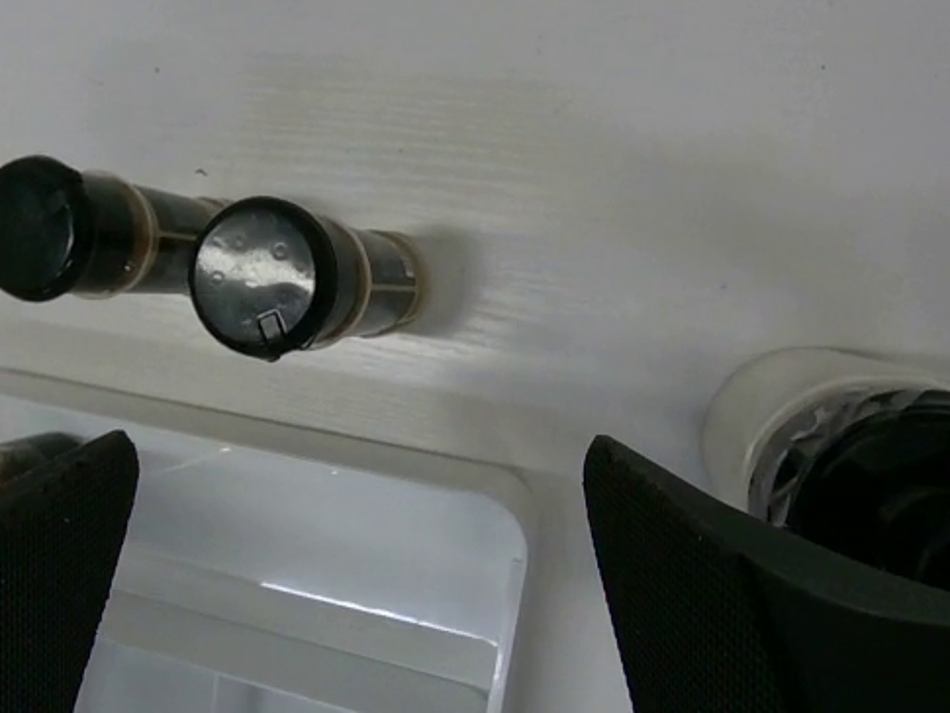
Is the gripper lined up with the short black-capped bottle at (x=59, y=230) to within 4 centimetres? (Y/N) N.
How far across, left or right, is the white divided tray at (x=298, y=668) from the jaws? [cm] 2.9 centimetres left.
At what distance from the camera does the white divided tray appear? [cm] 29.7 centimetres.
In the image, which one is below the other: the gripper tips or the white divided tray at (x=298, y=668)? The white divided tray at (x=298, y=668).
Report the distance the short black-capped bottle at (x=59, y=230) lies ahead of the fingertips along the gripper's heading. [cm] 7.8 centimetres.
